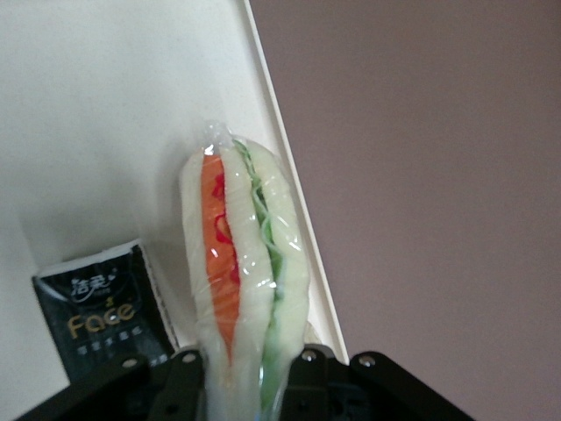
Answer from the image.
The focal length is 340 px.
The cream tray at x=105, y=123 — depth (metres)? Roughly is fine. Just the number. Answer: 0.20
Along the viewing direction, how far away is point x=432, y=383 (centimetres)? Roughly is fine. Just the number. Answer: 27
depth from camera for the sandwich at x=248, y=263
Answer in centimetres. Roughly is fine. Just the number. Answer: 13
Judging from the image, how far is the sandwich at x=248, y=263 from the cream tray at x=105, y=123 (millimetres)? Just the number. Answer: 139
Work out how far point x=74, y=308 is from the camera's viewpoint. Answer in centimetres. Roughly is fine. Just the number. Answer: 17
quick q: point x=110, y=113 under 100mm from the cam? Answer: No
